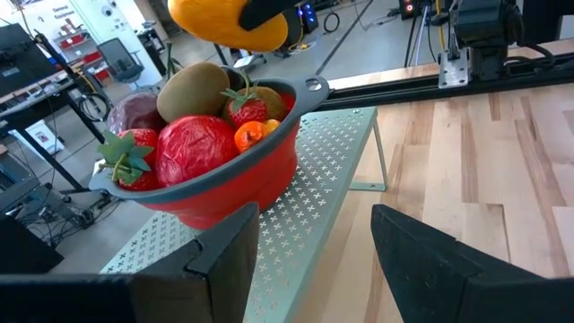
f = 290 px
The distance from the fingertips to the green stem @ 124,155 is 171 millimeters.
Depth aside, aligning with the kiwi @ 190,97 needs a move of 96 millimeters to the left and 24 millimeters up.
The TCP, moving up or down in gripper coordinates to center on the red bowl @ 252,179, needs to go 35 millimeters down.
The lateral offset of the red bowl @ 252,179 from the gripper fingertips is 40 millimeters to the left.
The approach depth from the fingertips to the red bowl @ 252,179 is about 115 millimeters.
